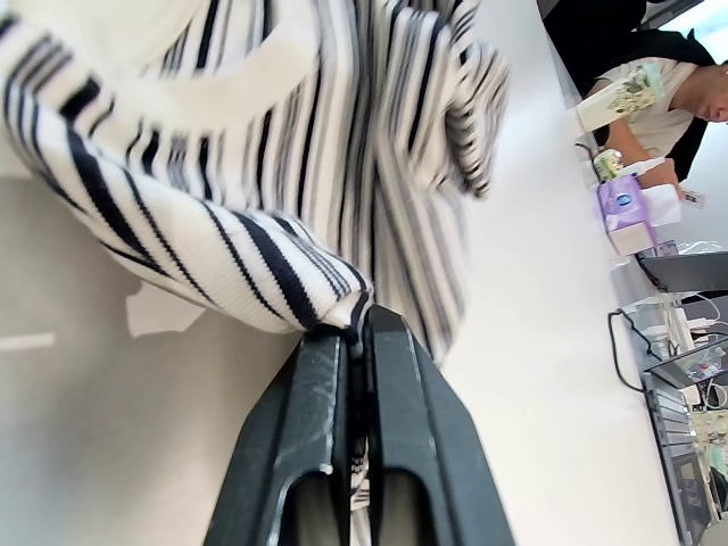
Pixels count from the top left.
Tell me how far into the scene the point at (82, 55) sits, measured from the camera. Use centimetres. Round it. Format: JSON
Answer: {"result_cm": 9}
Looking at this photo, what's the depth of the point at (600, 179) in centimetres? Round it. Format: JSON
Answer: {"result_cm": 77}
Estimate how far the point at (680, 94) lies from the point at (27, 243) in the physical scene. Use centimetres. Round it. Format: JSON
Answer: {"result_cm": 156}
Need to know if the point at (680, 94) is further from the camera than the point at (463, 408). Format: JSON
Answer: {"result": true}
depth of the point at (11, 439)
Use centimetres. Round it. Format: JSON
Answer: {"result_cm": 7}
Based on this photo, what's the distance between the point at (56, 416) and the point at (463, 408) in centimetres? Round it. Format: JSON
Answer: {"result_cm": 9}
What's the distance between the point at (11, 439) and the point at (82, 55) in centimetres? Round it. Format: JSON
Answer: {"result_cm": 10}
